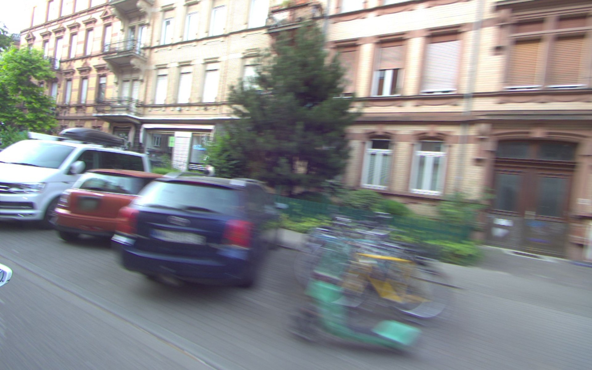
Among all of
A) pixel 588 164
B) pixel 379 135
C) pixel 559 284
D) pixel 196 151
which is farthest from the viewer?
pixel 196 151

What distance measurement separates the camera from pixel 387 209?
9474 millimetres

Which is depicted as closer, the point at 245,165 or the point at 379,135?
the point at 245,165

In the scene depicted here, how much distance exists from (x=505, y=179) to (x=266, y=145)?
27.0 ft

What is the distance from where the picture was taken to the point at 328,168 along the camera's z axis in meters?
10.6

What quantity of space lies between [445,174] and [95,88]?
24228 mm

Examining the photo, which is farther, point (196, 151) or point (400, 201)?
point (196, 151)

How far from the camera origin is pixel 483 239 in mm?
10575

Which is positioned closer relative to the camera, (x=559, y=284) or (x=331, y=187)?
(x=559, y=284)

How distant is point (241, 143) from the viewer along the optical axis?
10.9 meters

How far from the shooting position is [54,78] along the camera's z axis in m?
21.3

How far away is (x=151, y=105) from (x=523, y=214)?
1984cm

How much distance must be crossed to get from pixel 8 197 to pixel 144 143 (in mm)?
14485

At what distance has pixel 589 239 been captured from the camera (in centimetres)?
898

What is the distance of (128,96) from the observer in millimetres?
20451

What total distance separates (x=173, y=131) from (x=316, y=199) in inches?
462

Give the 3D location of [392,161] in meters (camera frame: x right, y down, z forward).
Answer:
(3.77, -1.21, 12.02)

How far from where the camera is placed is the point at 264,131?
425 inches

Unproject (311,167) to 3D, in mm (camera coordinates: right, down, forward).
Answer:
(490, -862, 10759)

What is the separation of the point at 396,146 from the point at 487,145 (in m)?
3.04

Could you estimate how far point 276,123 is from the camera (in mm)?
9936

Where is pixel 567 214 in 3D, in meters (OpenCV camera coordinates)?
(8.52, 0.63, 9.59)

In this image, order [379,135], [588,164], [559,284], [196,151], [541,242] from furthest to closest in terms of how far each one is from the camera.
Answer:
[196,151] → [379,135] → [541,242] → [588,164] → [559,284]
